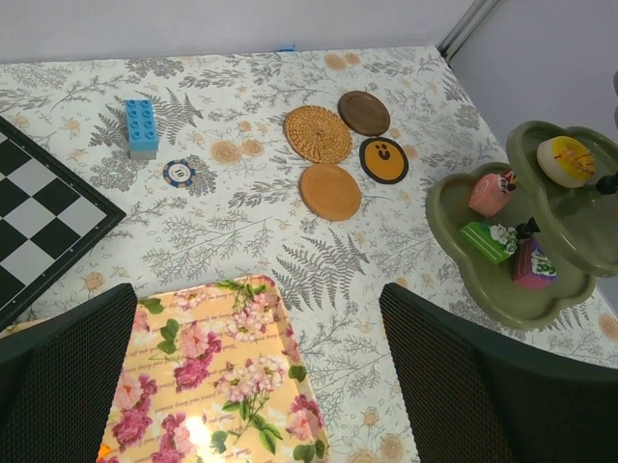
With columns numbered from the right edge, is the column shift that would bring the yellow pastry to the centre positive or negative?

positive

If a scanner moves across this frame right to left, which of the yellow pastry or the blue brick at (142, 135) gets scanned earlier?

the yellow pastry

